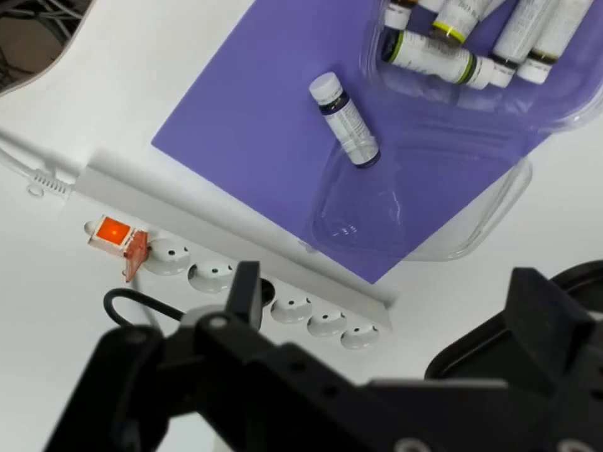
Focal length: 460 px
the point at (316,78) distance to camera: 34.2 cm.
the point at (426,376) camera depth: 59.8 cm.
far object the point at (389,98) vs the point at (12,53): The point at (12,53).
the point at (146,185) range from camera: 38.2 cm.
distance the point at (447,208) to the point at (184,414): 37.3 cm.
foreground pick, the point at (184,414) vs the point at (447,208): The point at (184,414).
